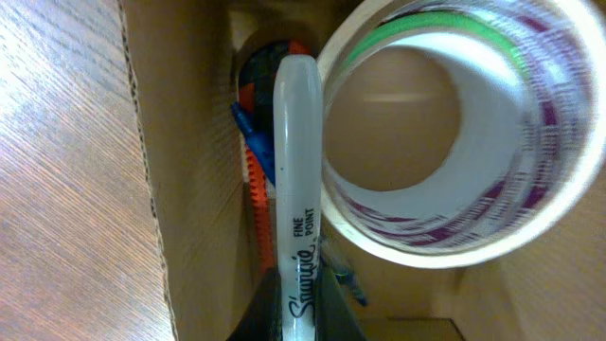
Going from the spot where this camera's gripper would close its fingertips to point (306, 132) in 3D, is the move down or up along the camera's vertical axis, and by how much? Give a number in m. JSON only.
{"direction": "up", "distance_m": 0.043}

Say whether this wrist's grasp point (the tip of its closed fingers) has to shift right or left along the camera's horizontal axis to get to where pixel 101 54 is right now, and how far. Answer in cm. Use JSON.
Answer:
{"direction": "left", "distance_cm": 10.3}

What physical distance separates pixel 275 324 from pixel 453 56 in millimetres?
140

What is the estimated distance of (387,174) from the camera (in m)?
0.175

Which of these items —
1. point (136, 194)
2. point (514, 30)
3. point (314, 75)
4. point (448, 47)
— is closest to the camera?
point (314, 75)

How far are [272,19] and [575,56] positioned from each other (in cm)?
12.0

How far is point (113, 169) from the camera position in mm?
176

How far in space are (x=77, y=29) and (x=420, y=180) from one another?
199 millimetres

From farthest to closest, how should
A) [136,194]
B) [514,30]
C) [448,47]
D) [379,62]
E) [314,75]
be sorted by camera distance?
[136,194] → [379,62] → [448,47] → [514,30] → [314,75]

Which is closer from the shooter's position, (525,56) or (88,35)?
(525,56)

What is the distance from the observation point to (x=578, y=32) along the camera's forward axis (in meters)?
0.087

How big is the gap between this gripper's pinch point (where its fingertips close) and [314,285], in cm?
1.3

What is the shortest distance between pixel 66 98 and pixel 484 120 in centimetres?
21.5

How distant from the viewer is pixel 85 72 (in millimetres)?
161

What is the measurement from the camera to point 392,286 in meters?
0.196

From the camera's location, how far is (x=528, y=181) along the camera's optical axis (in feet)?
0.360

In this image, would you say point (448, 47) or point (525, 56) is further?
point (448, 47)

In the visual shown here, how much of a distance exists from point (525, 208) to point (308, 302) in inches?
3.16

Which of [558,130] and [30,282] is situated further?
[30,282]

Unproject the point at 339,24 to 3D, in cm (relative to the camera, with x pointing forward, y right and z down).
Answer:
(15.0, 1.9, -7.1)

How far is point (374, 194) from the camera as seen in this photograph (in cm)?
17.3

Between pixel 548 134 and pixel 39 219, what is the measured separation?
263 millimetres

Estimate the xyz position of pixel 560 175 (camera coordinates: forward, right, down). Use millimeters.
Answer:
(99, 85, 2)

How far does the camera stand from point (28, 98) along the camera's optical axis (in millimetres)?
165

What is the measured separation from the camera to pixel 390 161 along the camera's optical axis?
0.172 metres

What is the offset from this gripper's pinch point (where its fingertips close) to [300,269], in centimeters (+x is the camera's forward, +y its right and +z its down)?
(-1.2, 0.0, -0.8)

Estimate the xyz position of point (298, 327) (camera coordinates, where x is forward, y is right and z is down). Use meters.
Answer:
(0.088, 0.000, 0.045)
